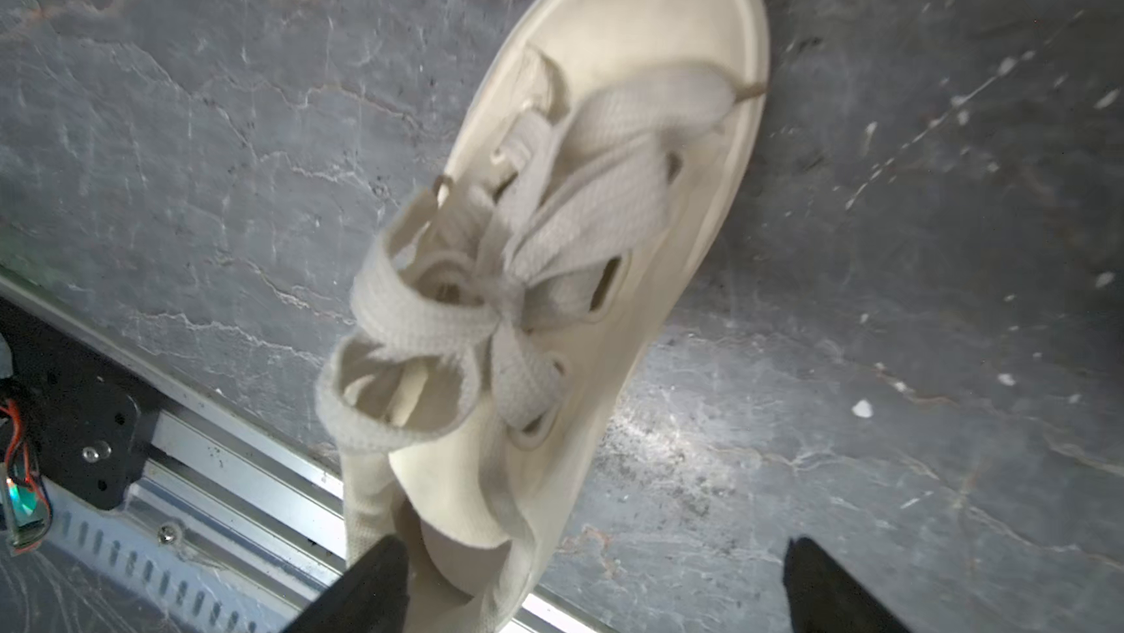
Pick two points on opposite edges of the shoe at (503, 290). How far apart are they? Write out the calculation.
True size ≈ 7.9 cm
Edge pixels: (384, 229), (639, 360)
Size in pixels = √((639 - 384)² + (360 - 229)²) = 287 px
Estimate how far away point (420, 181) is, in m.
0.193
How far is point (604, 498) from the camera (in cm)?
20.9
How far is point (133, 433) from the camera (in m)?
0.223
